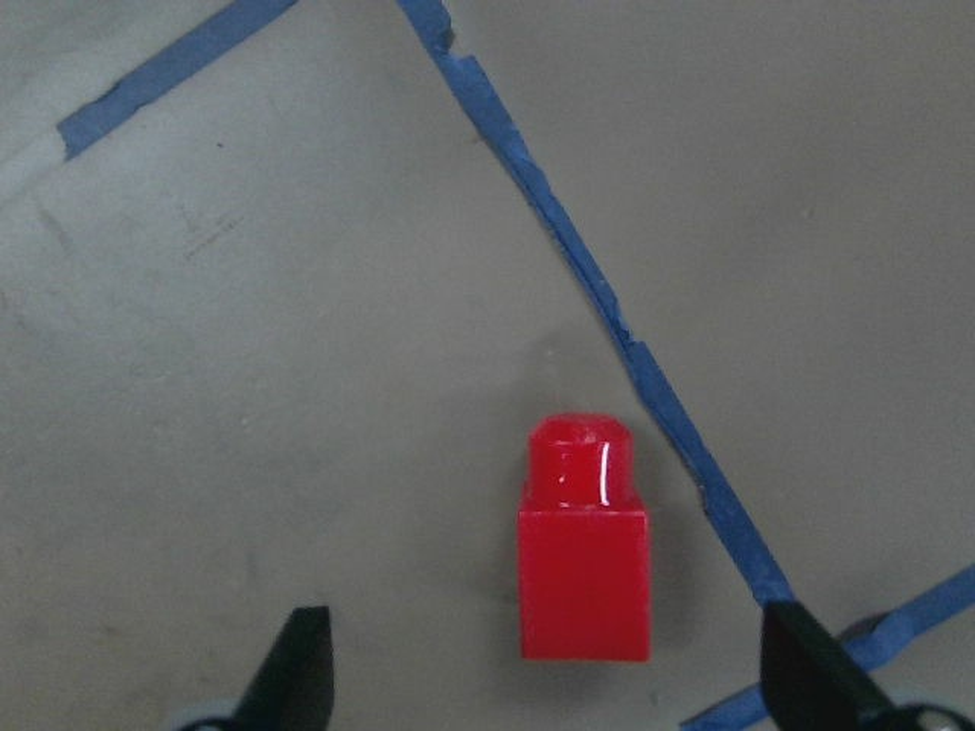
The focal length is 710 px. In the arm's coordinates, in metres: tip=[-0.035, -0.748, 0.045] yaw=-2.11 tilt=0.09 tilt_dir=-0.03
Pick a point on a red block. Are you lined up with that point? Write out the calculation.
Red block: at (584, 555)
Going straight down, the gripper lands at: (541, 604)
Offset right in the picture ≈ 0.010 m
Offset up in the picture ≈ 0.012 m
Picture right, in the arm's axes = (cos(yaw), sin(yaw)) = (cos(-2.11), sin(-2.11)) = (-0.513, -0.858)
Picture up, in the arm's axes = (-sin(yaw), cos(yaw)) = (0.858, -0.513)
Move = offset right * picture right + offset up * picture up = 0.010 * (-0.513, -0.858) + 0.012 * (0.858, -0.513) = (0.005, -0.015) m
Target = tip + move = (-0.035, -0.748) + (0.005, -0.015) = (-0.030, -0.763) m
Length of the move = sqrt(0.005^2 + (-0.015)^2) = 0.016 m
Lined up (within 0.02 m)? 0.016 < 0.02, so yes
